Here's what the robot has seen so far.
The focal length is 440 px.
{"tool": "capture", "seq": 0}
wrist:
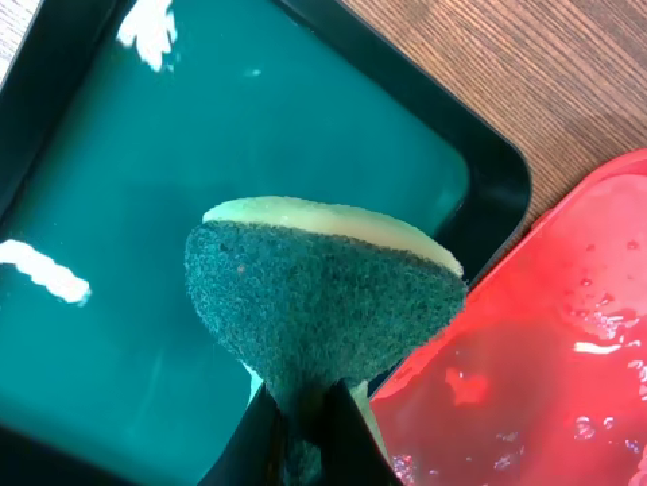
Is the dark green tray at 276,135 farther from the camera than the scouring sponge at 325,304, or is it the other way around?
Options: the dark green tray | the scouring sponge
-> the dark green tray
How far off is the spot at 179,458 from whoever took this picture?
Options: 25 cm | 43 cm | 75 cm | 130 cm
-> 25 cm
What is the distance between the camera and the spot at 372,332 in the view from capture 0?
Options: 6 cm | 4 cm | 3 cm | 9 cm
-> 9 cm
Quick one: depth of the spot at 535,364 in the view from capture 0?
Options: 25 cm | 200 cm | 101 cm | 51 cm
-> 25 cm
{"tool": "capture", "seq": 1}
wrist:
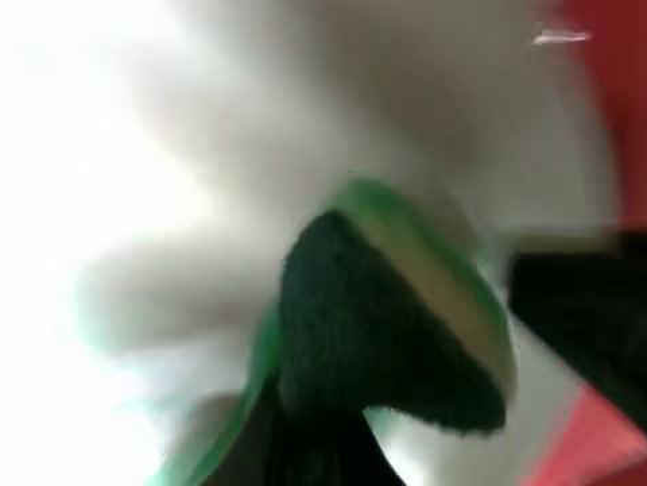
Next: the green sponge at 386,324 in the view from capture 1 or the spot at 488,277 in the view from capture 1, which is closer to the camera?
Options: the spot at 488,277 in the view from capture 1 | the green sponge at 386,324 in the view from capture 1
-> the green sponge at 386,324 in the view from capture 1
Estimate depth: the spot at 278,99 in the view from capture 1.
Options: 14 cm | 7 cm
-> 7 cm
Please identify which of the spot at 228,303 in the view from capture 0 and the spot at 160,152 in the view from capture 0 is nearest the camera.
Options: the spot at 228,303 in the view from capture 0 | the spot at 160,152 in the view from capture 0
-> the spot at 228,303 in the view from capture 0
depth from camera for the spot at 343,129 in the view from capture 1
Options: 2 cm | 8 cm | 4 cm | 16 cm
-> 8 cm
